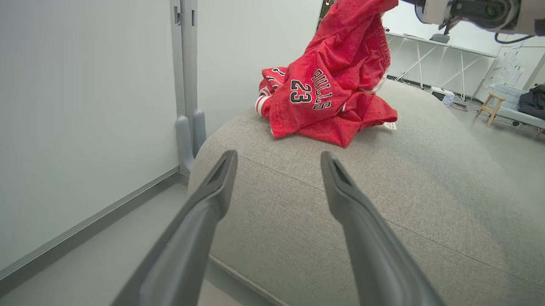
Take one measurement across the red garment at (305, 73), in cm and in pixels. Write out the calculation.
True size ≈ 20.2 cm
Endpoints: (262, 73), (386, 73)
Size in the image = 386 - 262 = 124 px
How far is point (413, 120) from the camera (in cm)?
44.8
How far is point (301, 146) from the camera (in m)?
0.304
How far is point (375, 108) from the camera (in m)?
0.302
